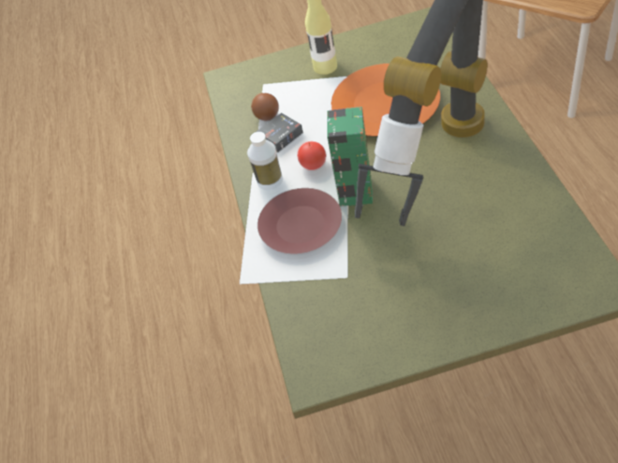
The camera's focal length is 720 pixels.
Q: Compute the depth of the ball seen at 265,107 in camera coordinates. Round it. Answer in a sentence.
A: The camera sees the ball seen at 265,107 at a depth of 1.7 meters.
Q: what depth is the bottle seen at 264,162 at
Round it. Answer in a sentence.
A: Along the camera's viewing axis, the bottle seen at 264,162 is 1.5 meters out.
Q: How far back from pixel 298,225 is pixel 608,400 along the optical axis? Round it. Answer in a sentence.
A: In this image, pixel 608,400 is behind pixel 298,225 by roughly 0.6 meters.
Q: How far is the box seen at 348,153 from me, looking through this camera? Round it. Answer in a sentence.
A: The estimated depth of the box seen at 348,153 from the camera is 1.4 meters.
Q: Am I right that pixel 240,208 is closer to the camera than pixel 139,432, or not? Return a boolean.
A: True
